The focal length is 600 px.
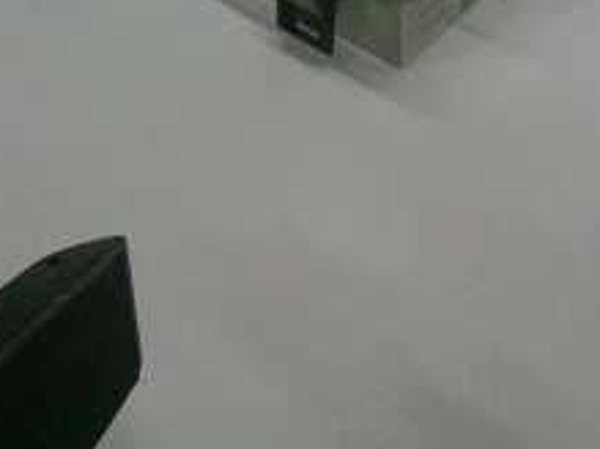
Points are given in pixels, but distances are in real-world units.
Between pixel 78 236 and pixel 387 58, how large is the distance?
0.416 ft

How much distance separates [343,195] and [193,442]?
88 mm

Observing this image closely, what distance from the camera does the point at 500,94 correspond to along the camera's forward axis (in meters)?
0.209

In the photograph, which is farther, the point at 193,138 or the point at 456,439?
the point at 193,138

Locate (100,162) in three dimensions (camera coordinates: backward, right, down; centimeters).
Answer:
(-22.4, -7.2, -2.2)

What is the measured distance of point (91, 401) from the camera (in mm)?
81

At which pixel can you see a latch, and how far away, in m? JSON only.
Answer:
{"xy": [308, 4], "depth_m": 0.215}

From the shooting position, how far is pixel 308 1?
0.214m

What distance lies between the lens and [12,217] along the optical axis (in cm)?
21.8

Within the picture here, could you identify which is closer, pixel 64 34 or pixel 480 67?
pixel 480 67

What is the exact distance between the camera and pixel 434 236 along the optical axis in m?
0.184

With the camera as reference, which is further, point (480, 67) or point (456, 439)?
point (480, 67)

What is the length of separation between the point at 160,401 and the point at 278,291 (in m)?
0.046

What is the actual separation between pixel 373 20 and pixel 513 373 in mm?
128

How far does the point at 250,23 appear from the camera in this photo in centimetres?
25.0

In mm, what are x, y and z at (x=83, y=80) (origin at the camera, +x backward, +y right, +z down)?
(-248, -86, -57)

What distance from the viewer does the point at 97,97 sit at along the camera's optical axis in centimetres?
24.2

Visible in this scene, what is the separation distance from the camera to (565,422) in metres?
0.150
